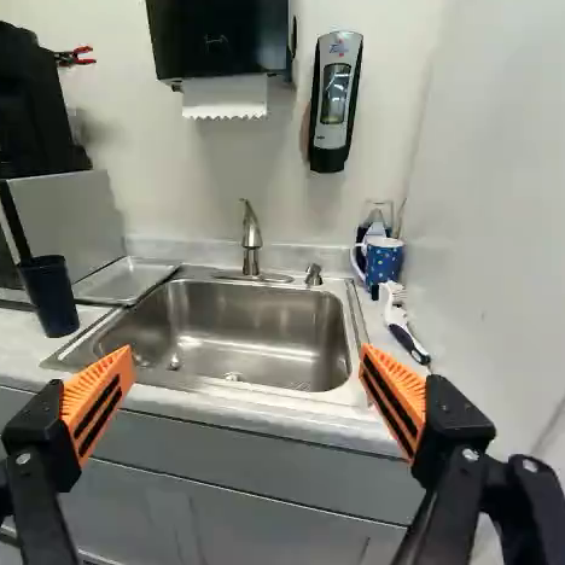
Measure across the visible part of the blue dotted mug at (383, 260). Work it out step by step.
Real span ≈ 12.1 cm
Edges: (383, 237), (383, 281)
Apparent span = 281 − 237 = 44 px
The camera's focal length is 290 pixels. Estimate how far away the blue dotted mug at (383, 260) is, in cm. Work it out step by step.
Distance = focal length × real span ÷ apparent span = 290 × 12.1 ÷ 44 = 79.8 cm
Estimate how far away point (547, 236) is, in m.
0.287
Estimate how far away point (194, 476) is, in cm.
56.8
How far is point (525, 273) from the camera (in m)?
0.315
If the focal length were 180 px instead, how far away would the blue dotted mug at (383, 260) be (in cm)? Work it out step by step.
Distance = focal length × real span ÷ apparent span = 180 × 12.1 ÷ 44 = 49.5 cm
